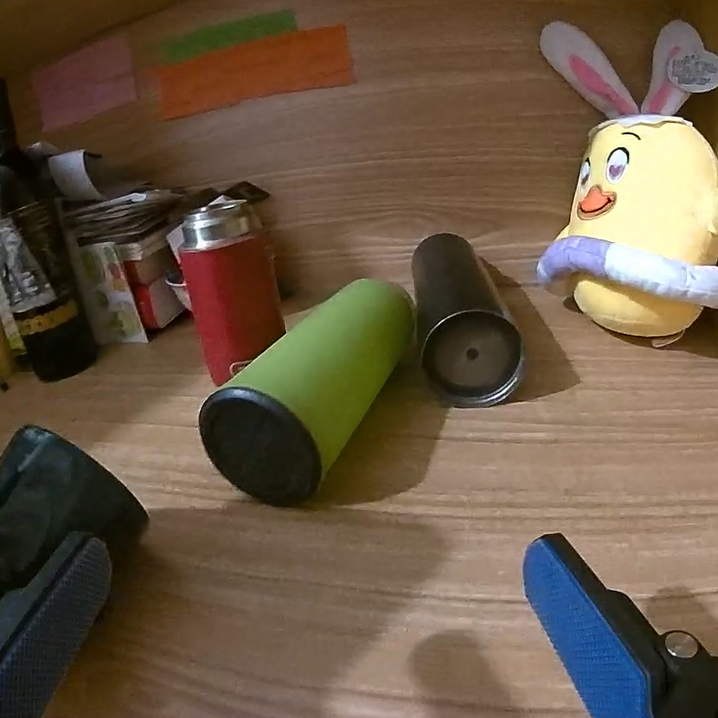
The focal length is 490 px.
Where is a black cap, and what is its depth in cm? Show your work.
Pixel: (263, 450)
Opposite edges: (207, 398), (311, 494)
Span in the image = sqrt((311 - 207)**2 + (494 - 398)**2) = 142 px
Physical span ~ 6.5 cm
Distance from the camera = focal length * physical span / span in the image = 490 * 6.5 / 142 = 22.4 cm
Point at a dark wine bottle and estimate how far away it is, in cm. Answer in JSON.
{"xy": [19, 216], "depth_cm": 34.9}
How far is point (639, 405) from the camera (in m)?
0.26
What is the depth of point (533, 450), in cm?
24.7
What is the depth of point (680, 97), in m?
0.25
